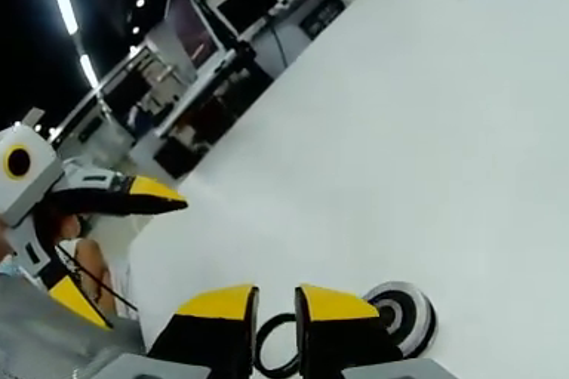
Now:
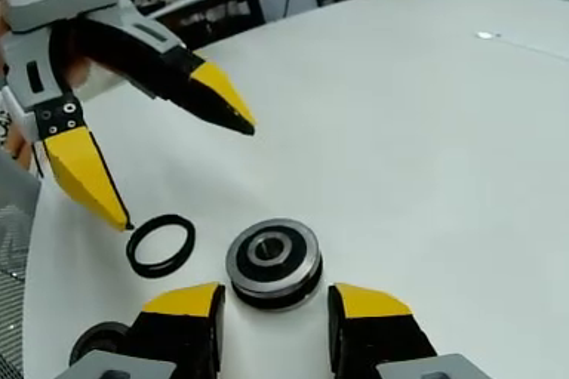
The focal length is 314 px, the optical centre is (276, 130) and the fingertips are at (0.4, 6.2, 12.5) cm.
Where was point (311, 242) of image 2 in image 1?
[417, 296]
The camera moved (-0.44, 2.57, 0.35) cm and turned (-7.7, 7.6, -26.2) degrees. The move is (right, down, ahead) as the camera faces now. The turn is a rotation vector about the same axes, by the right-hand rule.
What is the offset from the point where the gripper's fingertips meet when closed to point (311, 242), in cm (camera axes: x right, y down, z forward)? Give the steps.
In image 1: (417, 296)
Lens distortion: too large to triangulate
Depth by eye ≈ 13.1 cm
Right of the camera ≈ 1.6 cm
Down from the camera ≈ 4.9 cm
Offset = (right, down, depth) - fingertips = (1.6, 4.9, 13.1) - (0.4, 6.2, 12.5) = (1.2, -1.3, 0.6) cm
Between the fingers? maybe
